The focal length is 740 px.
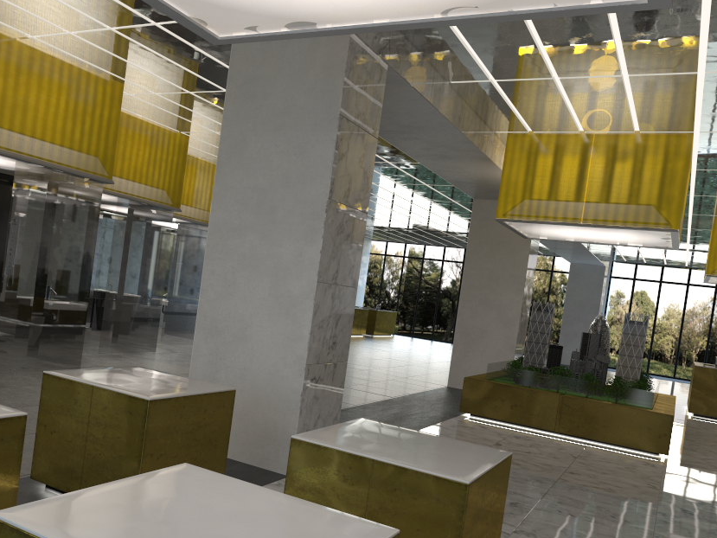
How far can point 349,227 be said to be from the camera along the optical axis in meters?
9.77

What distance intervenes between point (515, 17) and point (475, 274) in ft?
57.4

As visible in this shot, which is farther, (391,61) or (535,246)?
(535,246)

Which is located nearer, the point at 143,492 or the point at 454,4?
the point at 143,492

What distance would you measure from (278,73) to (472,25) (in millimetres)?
2646

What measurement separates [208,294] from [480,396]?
8.56 m

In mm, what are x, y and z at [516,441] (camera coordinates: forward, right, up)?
(14580, 2738, -3144)

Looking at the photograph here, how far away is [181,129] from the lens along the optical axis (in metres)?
18.6

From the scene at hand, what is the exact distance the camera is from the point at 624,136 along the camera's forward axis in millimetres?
15710

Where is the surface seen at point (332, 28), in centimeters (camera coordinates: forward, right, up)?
(547, -19, 172)

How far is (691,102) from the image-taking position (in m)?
13.3

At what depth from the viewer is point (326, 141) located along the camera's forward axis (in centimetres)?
909

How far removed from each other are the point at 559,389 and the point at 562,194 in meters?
3.89

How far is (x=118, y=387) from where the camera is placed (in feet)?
20.9

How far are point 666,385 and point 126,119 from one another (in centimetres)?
2961

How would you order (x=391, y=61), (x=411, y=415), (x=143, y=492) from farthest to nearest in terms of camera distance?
(x=411, y=415)
(x=391, y=61)
(x=143, y=492)

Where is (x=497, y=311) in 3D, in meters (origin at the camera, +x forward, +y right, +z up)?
(22.11, 3.65, -1.20)

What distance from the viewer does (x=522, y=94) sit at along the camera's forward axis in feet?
44.2

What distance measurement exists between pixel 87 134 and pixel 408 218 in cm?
2231

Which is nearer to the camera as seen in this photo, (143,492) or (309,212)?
(143,492)

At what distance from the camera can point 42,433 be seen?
21.3 ft

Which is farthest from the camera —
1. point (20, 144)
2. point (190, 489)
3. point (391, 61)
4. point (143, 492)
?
point (20, 144)

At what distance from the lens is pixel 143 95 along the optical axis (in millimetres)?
15285
